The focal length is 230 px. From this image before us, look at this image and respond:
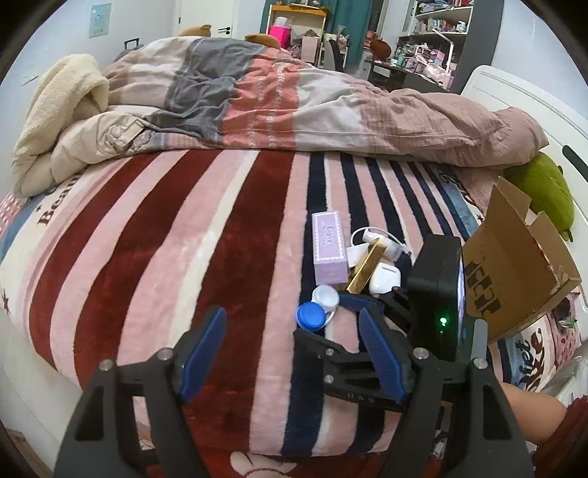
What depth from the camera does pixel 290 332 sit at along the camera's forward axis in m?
0.214

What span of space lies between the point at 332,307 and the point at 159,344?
0.602ft

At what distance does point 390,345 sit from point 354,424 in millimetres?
152

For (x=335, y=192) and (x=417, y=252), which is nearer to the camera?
(x=417, y=252)

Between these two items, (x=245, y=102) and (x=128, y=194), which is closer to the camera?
(x=128, y=194)

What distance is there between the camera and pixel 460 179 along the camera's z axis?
527mm

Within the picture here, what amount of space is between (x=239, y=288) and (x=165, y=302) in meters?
0.084

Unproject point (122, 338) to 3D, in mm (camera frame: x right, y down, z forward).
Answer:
(-179, 93, 171)

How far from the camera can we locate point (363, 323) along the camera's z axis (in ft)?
0.371

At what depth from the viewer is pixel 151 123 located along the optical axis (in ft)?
1.248

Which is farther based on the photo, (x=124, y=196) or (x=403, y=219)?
(x=403, y=219)

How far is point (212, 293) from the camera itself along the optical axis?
8.84 inches

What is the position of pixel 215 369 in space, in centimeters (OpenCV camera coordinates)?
(-7.1, 11.1, 17.8)

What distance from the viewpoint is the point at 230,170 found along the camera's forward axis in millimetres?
374

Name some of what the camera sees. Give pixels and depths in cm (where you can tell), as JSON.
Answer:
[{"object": "green plush", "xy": [547, 191]}, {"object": "open cardboard box", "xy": [515, 265]}, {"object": "bunched duvet", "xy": [294, 107], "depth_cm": 41.9}]

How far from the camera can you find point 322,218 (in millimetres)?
291

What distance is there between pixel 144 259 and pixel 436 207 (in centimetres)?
54.4

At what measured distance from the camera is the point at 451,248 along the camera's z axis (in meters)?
0.125
